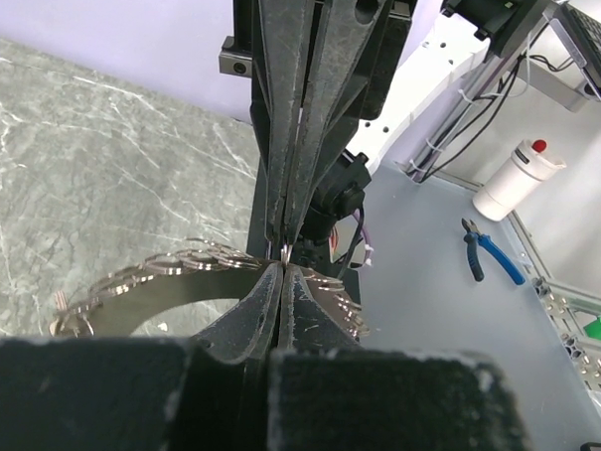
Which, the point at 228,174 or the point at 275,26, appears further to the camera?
the point at 228,174

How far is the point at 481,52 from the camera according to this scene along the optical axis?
1.384ft

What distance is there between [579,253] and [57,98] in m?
1.389

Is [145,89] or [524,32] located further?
[145,89]

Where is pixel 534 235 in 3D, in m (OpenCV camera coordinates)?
(0.682, 0.030, 1.120)

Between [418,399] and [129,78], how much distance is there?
30.97 inches

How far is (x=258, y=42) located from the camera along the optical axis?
0.156m

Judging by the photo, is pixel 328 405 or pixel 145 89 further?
pixel 145 89

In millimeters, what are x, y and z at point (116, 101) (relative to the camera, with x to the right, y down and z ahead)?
(-286, -193, 603)

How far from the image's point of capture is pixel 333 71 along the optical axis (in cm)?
12.5

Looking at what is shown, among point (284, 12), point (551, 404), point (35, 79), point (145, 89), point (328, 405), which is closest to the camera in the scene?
point (328, 405)

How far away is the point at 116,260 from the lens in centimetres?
41.8

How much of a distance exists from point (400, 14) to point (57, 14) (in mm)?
692

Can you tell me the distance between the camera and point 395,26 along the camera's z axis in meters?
0.150

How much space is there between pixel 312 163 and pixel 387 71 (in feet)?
0.215

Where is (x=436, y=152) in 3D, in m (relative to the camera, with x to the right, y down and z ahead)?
(0.269, -0.144, 0.767)

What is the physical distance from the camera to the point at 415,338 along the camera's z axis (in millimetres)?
506

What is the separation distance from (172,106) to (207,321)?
15.81 inches

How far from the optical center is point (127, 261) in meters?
0.422

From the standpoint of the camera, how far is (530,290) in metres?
0.693

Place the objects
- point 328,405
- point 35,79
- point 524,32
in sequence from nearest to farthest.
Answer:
point 328,405 → point 524,32 → point 35,79

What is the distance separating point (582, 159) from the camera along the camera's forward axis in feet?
3.062

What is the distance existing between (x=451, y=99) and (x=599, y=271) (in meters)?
0.937
